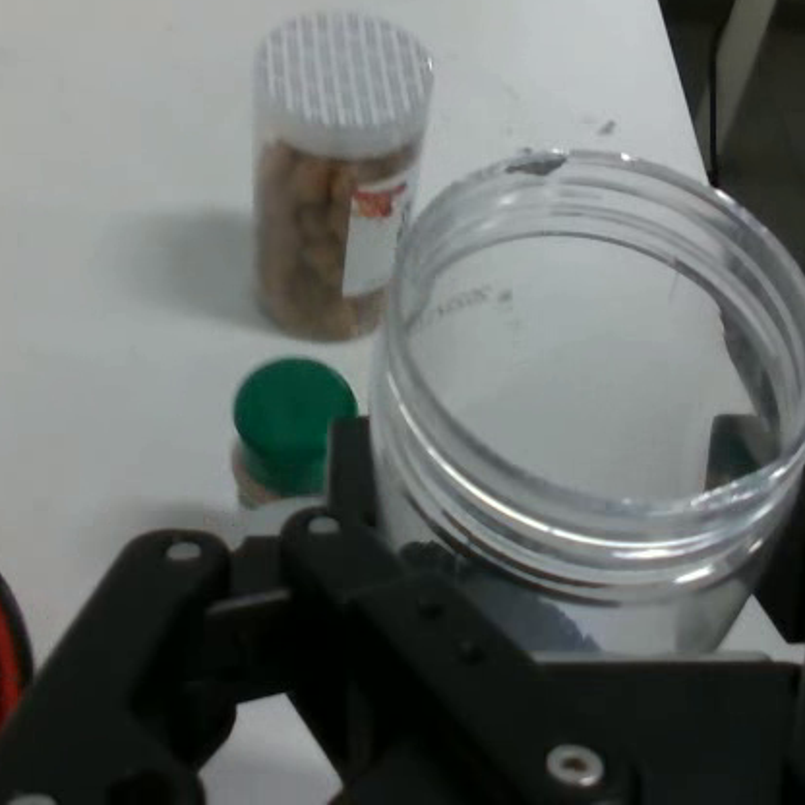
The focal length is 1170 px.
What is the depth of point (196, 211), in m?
0.528
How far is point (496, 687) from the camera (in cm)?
10.3
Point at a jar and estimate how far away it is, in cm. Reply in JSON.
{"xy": [343, 78], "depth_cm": 40.9}
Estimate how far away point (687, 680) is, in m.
0.117
